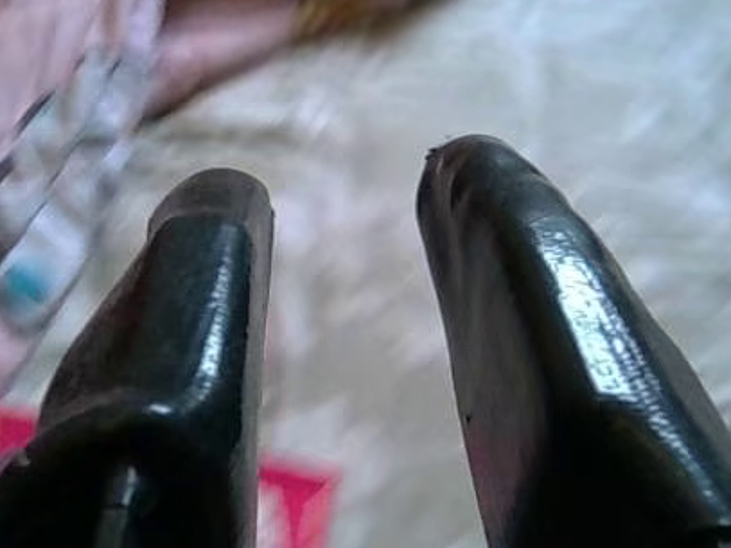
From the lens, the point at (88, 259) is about 46.2 cm away.
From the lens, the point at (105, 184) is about 47.9 cm away.
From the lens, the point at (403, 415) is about 40.7 cm away.
